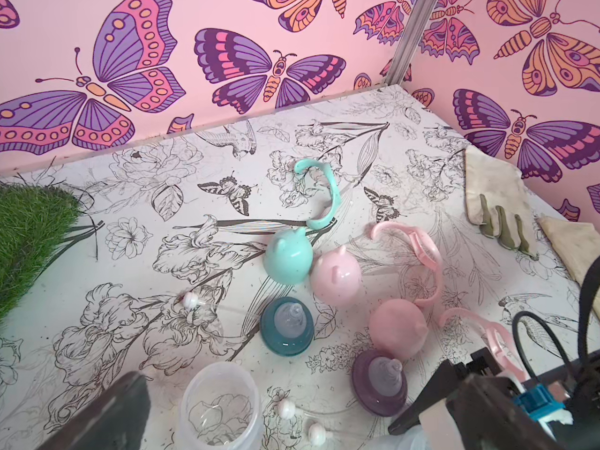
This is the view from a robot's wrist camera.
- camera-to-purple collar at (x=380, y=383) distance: 35.5 cm.
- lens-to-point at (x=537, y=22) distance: 59.7 cm.
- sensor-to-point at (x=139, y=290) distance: 39.3 cm.
